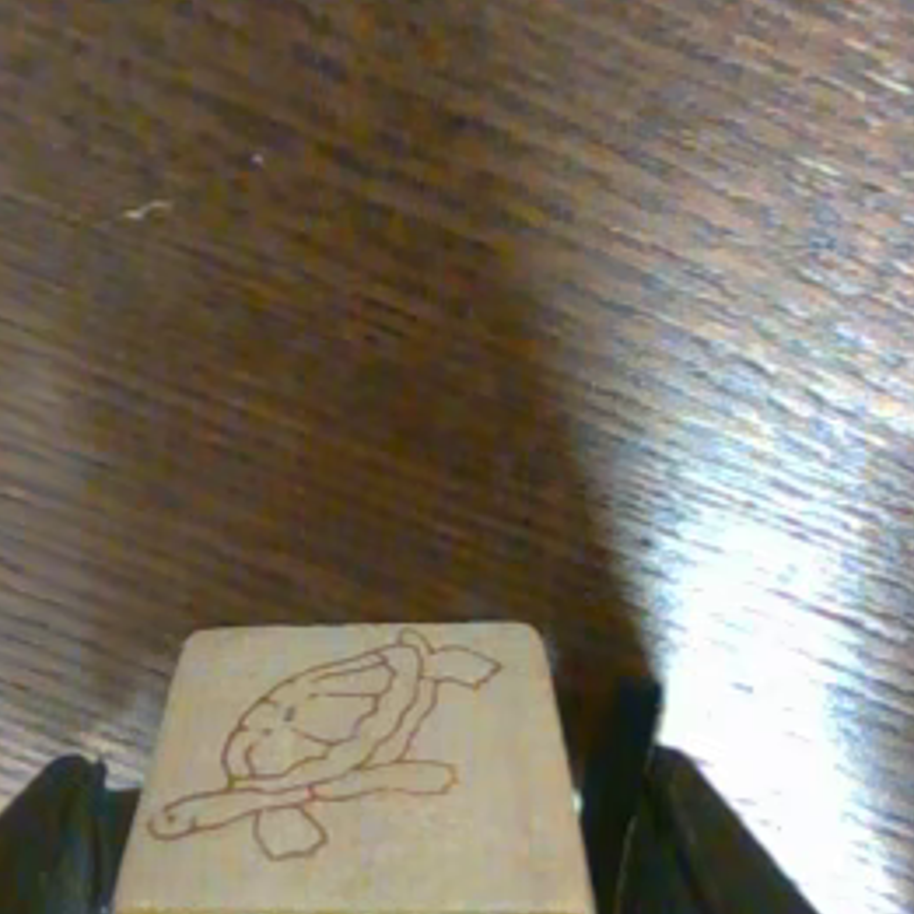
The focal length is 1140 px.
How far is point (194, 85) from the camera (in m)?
0.078
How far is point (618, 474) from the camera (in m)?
0.088
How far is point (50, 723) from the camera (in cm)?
10.3
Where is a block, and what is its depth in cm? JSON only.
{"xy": [355, 887], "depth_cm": 7.2}
